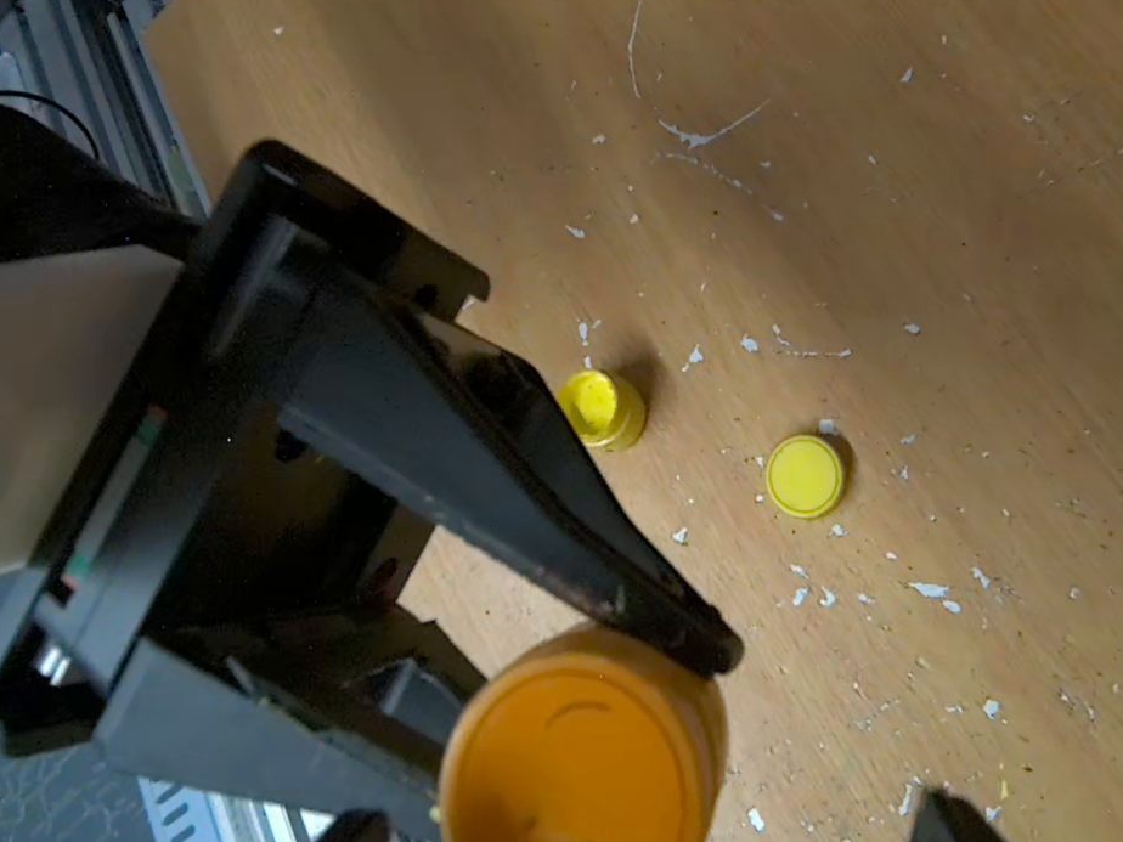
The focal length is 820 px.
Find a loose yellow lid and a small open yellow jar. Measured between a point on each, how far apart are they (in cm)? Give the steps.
Loose yellow lid: at (807, 475), depth ≈ 34.2 cm
Small open yellow jar: at (604, 405), depth ≈ 36.0 cm
Difference in the image plane ≈ 9.0 cm
Depth difference = 36.0 − 34.2 = 1.8 cm
Distance = √(difference in the image plane² + depth difference²) = √(9.0² + 1.8²) = 9.2 cm
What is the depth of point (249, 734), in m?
0.12
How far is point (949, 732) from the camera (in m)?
0.32
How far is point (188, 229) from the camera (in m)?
0.15
